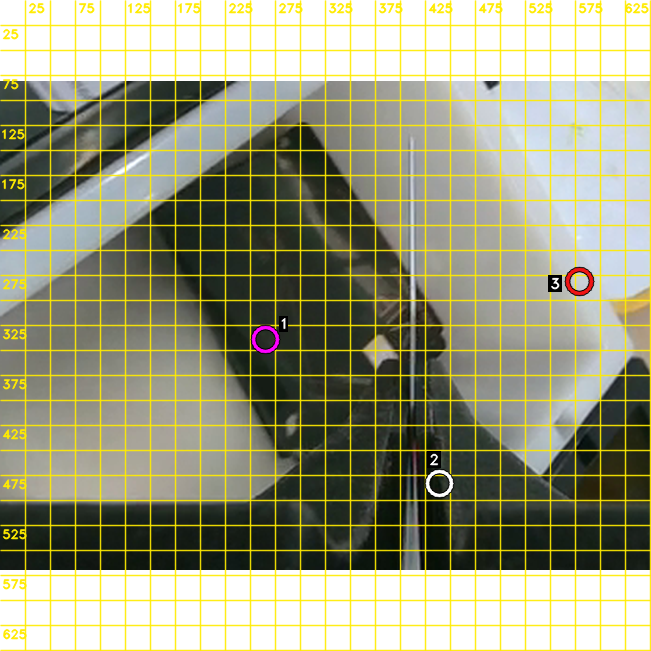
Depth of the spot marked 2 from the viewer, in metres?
approximately 0.084m
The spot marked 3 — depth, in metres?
approximately 0.190m
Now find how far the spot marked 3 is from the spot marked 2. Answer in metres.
approximately 0.123m
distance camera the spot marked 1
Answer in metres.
approximately 0.224m
